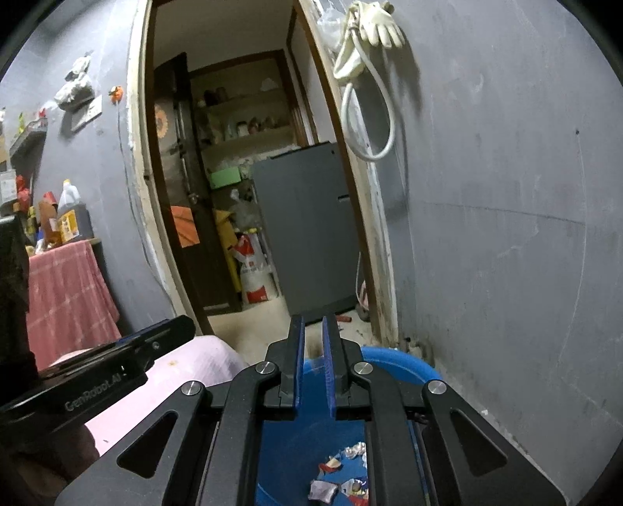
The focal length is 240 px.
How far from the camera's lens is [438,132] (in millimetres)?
472

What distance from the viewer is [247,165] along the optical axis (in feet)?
5.838

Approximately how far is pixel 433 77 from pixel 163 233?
0.910 metres

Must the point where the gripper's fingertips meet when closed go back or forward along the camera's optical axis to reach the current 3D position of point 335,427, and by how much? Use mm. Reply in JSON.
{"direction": "forward", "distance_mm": 243}

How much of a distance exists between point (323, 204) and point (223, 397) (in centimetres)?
107.6

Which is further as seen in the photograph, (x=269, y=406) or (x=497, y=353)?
(x=497, y=353)

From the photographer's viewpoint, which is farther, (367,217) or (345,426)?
(367,217)

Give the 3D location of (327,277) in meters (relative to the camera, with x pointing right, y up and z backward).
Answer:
(0.089, -0.090, -1.173)

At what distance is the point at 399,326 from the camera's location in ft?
2.875

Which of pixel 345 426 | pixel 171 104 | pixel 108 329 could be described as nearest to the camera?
pixel 345 426

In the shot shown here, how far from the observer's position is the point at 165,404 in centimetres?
5.3

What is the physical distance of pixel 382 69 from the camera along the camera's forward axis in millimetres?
560

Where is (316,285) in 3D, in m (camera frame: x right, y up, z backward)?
(0.038, -0.130, -1.174)

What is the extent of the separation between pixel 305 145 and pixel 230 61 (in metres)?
1.113

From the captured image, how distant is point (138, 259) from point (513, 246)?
3.365ft

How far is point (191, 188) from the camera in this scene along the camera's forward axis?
4.550 feet

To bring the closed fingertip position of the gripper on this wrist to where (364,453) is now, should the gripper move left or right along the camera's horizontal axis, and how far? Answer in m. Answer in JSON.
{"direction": "right", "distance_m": 0.109}

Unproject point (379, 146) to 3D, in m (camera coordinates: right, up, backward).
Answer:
(0.226, 0.361, -0.680)

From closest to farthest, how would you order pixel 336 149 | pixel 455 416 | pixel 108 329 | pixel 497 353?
1. pixel 455 416
2. pixel 497 353
3. pixel 108 329
4. pixel 336 149

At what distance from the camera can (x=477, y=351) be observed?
514 millimetres

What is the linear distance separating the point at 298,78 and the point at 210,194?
1188 mm

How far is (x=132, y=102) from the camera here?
1.718ft

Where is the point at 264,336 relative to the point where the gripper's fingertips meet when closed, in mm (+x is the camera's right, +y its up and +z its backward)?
(-240, -379, -1109)

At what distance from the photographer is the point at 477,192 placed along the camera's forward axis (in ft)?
1.380

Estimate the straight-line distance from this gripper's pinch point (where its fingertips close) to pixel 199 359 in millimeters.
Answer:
217

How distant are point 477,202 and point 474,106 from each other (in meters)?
0.215

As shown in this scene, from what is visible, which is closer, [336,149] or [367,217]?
[367,217]
